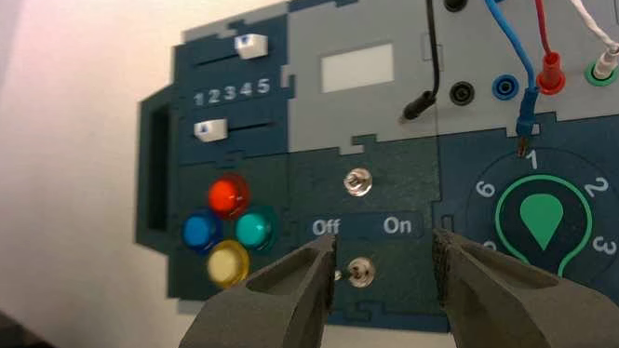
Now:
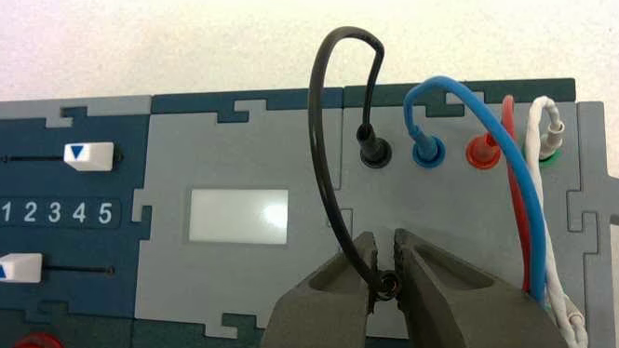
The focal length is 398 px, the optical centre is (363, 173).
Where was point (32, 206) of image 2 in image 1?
[214, 92]
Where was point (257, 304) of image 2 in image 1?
[376, 125]
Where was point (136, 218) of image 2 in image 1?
[284, 85]
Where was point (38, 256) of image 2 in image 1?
[224, 120]
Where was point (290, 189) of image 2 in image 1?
[393, 42]
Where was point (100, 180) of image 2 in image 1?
[257, 65]
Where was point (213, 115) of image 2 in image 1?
[332, 3]
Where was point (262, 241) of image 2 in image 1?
[376, 82]
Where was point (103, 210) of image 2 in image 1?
[261, 84]
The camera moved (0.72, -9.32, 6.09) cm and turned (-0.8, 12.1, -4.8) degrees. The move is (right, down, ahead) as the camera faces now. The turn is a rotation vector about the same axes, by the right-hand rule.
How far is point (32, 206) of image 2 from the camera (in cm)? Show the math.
In image 1: (214, 92)
Lens distortion: small
Corrected for the turn = (214, 92) rotated by (0.8, -12.1, 4.8) degrees = (116, 60)
Parallax in y = 60 - 206 = -146 px
Pixels from centre = 60 - 173 = -113 px
Depth = (focal length * move down - pixels from centre * move ahead) / parallax = (398 * (-9.32) - (-113) * 6.09) / (-146) = (-3709.36 - (-688.17)) / (-146) = -3021.19 / (-146) = 20.7 cm
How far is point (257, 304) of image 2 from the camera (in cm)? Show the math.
In image 1: (376, 125)
Lens distortion: small
Corrected for the turn = (376, 125) rotated by (0.8, -12.1, 4.8) degrees = (296, 116)
Parallax in y = 116 - 304 = -188 px
Pixels from centre = 116 - 173 = -57 px
Depth = (focal length * move down - pixels from centre * move ahead) / parallax = (398 * (-9.32) - (-57) * 6.09) / (-188) = (-3709.36 - (-347.13)) / (-188) = -3362.23 / (-188) = 17.9 cm
